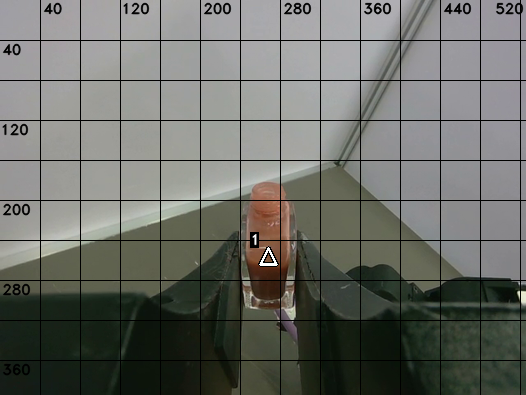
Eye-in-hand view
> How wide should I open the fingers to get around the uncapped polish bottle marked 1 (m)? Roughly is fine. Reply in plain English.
Side to side, the width of the uncapped polish bottle marked 1 is about 0.02 m.
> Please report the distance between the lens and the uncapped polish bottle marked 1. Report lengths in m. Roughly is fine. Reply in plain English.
Measured from the camera, the uncapped polish bottle marked 1 is 0.11 m away.
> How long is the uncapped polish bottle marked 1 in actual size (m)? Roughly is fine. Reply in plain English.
A ruler laid along the uncapped polish bottle marked 1 would read about 0.05 m.
